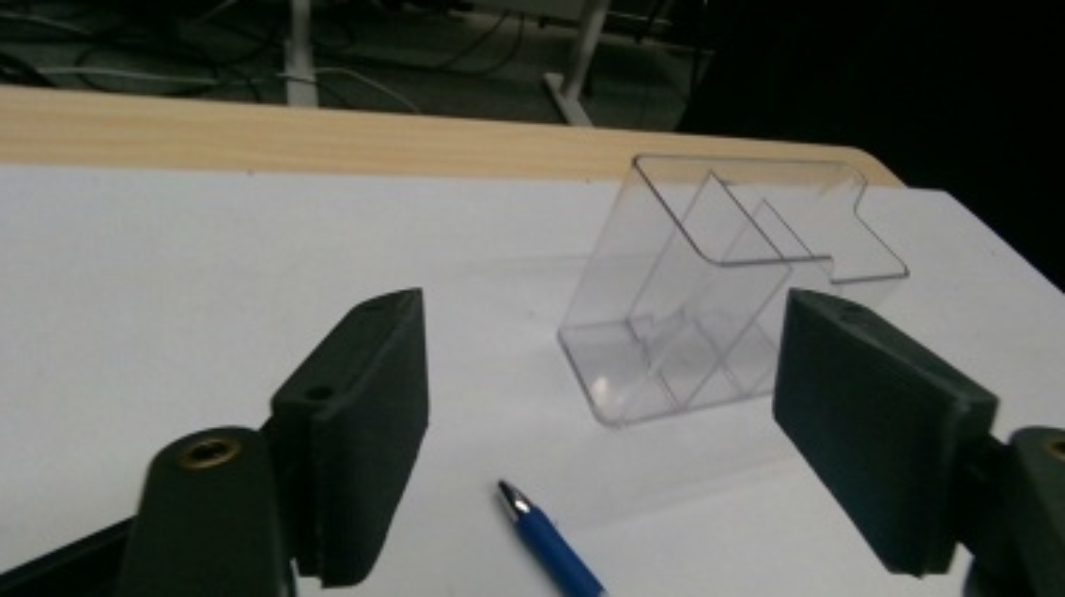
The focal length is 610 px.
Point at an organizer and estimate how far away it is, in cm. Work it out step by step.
Location: (731, 232)
Edge pixels: (574, 302), (877, 238)
Apparent span = sqrt((877 - 574)^2 + (302 - 238)^2) = 310 px
True span ≈ 14.2 cm
Distance from the camera = focal length * true span / apparent span = 610 * 14.2 / 310 = 27.9 cm
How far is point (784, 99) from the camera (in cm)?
126.8
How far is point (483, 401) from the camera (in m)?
0.262
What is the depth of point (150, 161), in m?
0.326
